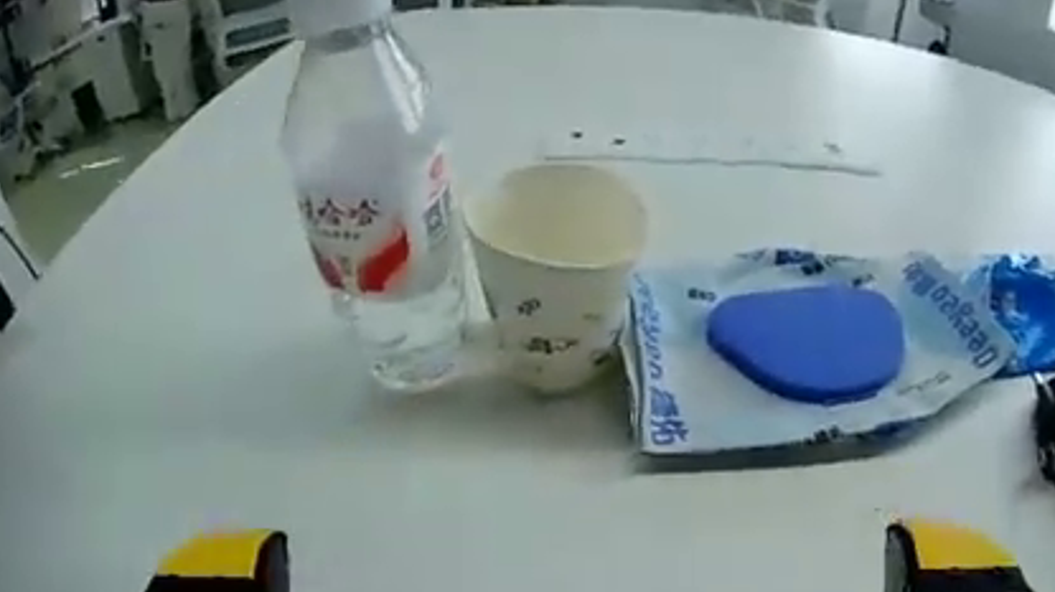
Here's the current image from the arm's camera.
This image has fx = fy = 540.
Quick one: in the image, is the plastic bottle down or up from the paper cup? Up.
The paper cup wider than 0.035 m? Yes.
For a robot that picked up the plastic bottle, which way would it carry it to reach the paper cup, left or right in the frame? Right.
